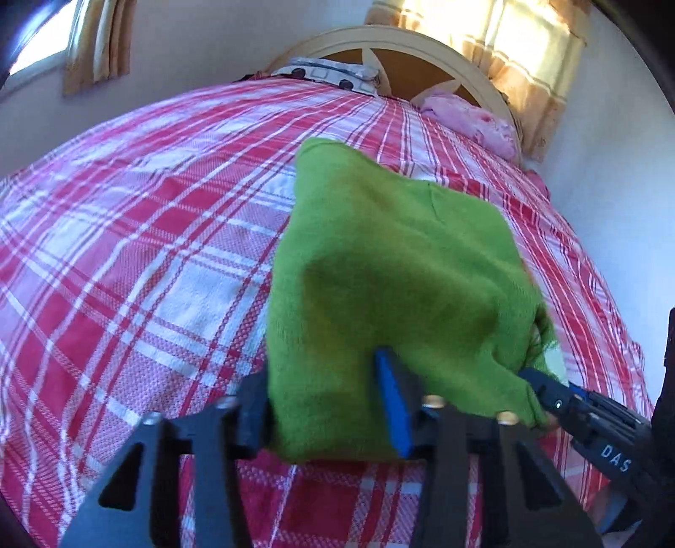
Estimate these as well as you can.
From the viewpoint of this photo, the surface at (281, 275) is 0.111 m away.
From the viewpoint of this photo, the surface at (132, 266) is 0.139 m away.
From the viewpoint of this photo, the surface at (292, 164) is 0.280 m away.
From the viewpoint of this photo, the surface at (276, 404) is 0.081 m away.
From the viewpoint of this photo, the surface at (240, 257) is 0.169 m away.
From the viewpoint of this photo, the surface at (171, 129) is 0.315 m away.
